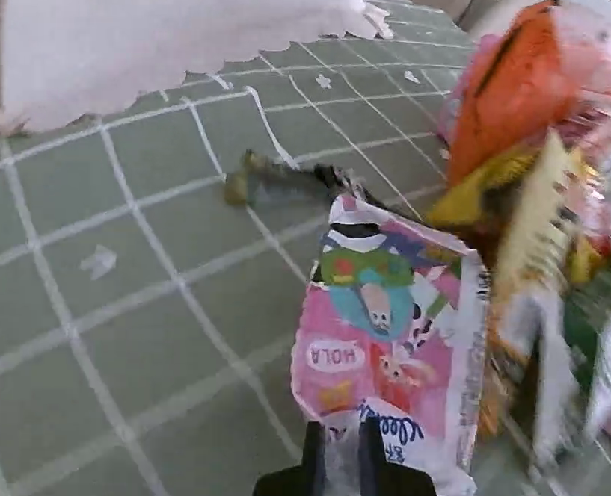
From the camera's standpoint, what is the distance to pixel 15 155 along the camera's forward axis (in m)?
0.199

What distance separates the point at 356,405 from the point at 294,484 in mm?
44

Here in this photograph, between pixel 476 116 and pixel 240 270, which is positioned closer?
pixel 240 270

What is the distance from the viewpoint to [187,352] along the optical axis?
0.168 m

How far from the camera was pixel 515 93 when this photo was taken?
20.2 cm

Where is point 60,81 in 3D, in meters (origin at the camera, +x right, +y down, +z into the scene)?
(-0.142, -0.102, 0.229)

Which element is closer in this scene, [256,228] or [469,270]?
[469,270]

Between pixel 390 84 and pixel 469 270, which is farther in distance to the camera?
pixel 390 84

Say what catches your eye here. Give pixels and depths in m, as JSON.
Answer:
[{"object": "pink snack wrapper", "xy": [387, 343], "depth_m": 0.145}]

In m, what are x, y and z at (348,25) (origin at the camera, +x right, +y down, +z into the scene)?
(0.038, -0.221, 0.414)

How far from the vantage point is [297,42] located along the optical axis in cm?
36.8

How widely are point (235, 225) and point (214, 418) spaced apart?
0.093 m

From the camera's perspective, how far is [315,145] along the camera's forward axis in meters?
0.275

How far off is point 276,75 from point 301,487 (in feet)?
0.958

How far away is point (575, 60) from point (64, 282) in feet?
0.810

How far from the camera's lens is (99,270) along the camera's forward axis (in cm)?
17.9

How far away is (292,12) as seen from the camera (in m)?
0.364

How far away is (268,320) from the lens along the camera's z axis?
7.37 inches
